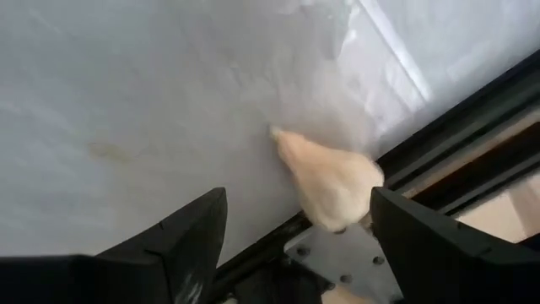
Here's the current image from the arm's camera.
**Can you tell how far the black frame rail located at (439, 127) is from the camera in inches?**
approx. 6.5 inches

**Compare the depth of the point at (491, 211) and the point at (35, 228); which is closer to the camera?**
the point at (35, 228)

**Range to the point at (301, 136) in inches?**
approx. 6.5 inches

